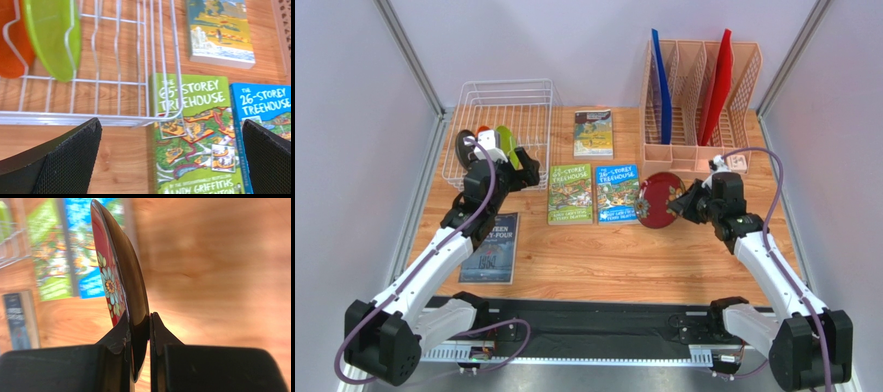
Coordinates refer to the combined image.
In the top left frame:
Input: How much left-right adjustment before the fingers are lined up with the blue book @ (x=261, y=103)?
Output: right 0.158 m
Input: Is the fingertip distance to the green book @ (x=191, y=143) shorter than 0.3 m?
Output: yes
Input: What's the distance to the blue book @ (x=261, y=103) from the camera position?
Output: 0.431 m
